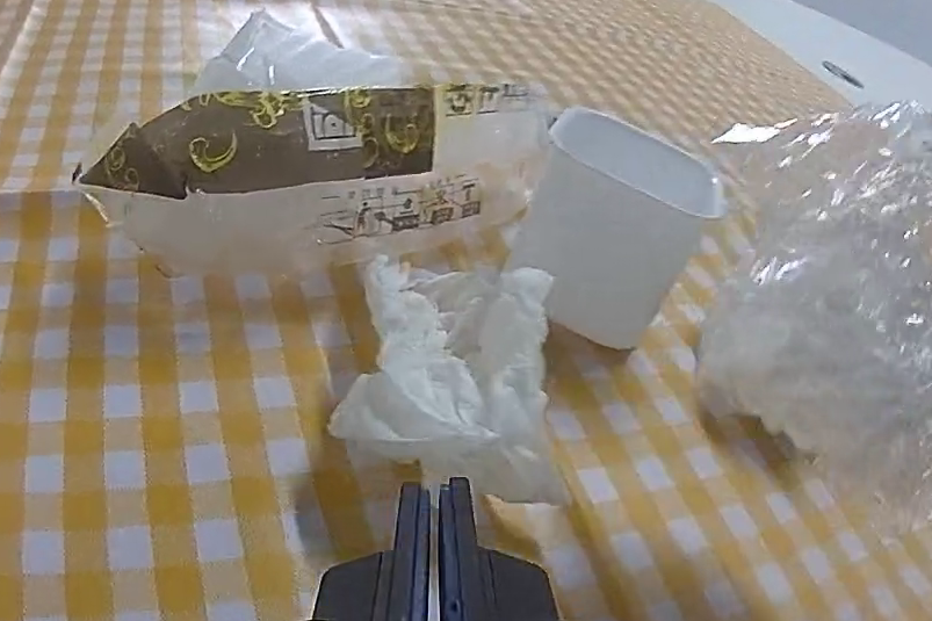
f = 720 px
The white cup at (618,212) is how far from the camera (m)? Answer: It's about 0.219 meters away.
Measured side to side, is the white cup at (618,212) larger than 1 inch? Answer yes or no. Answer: yes
